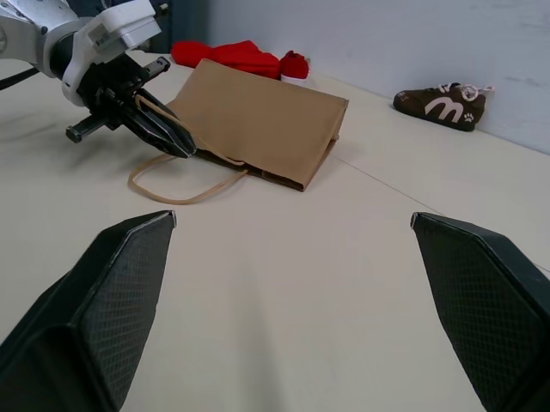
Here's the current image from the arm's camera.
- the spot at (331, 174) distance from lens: 39.3 cm
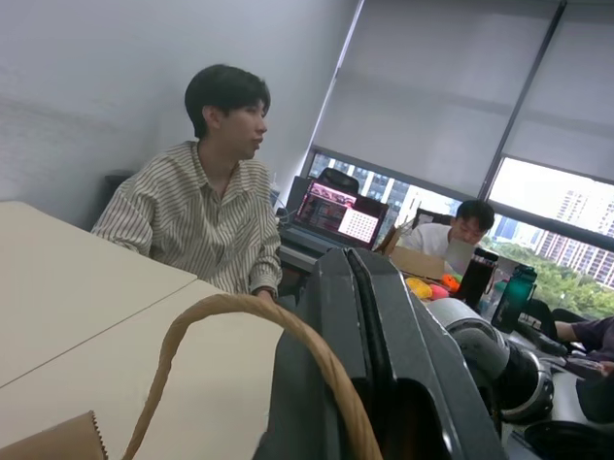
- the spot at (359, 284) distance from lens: 7.7 cm
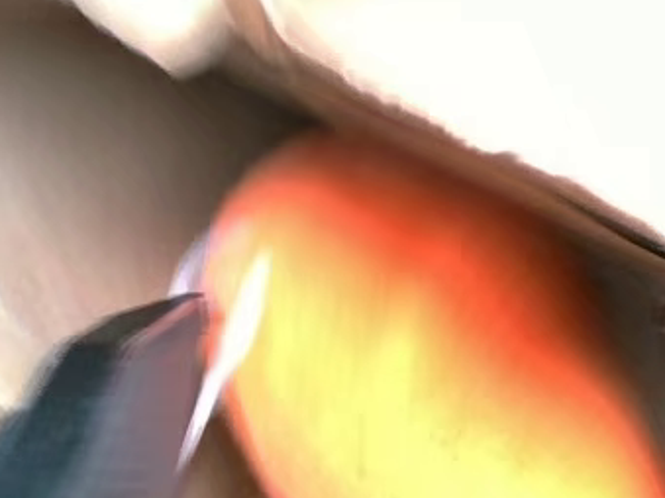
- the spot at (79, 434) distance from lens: 6.7 cm
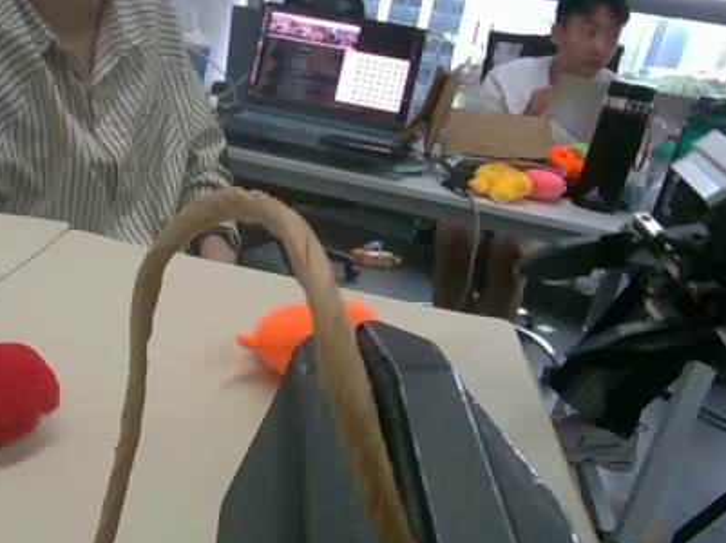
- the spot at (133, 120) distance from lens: 103.3 cm
